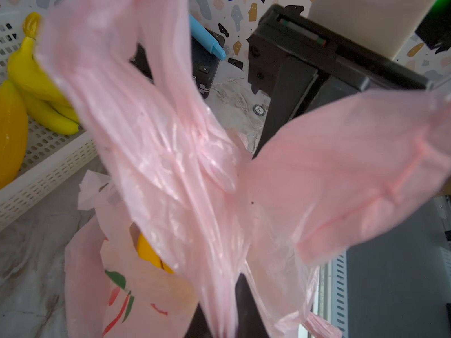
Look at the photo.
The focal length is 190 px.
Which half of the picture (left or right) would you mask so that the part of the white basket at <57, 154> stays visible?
Right.
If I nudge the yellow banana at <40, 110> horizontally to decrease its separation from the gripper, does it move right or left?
Right.
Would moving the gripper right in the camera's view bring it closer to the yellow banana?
No.
